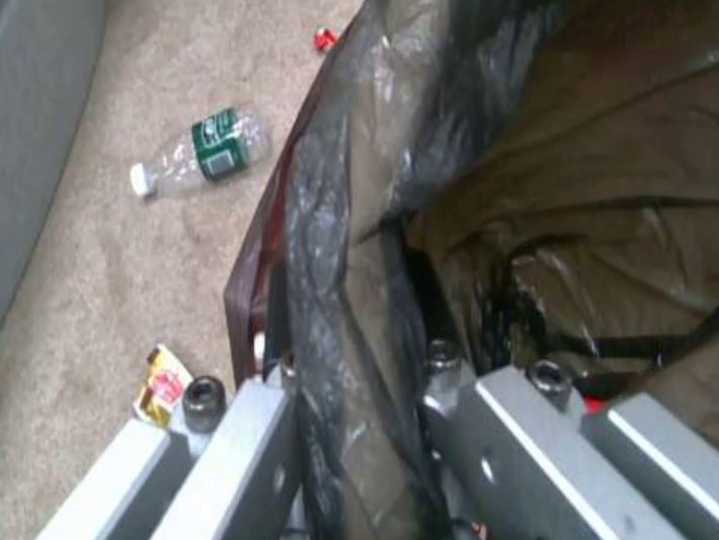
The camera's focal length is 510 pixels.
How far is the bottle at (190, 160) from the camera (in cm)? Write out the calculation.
Actual size ≈ 19.0 cm
Opposite edges: (134, 189), (263, 124)
Size in pixels = √((263 − 134)² + (189 − 124)²) = 144 px
Distance = focal length × actual size / size in pixels = 510 × 19.0 / 144 = 67.3 cm
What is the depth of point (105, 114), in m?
0.822
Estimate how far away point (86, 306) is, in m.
0.658
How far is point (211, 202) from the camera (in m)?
0.699
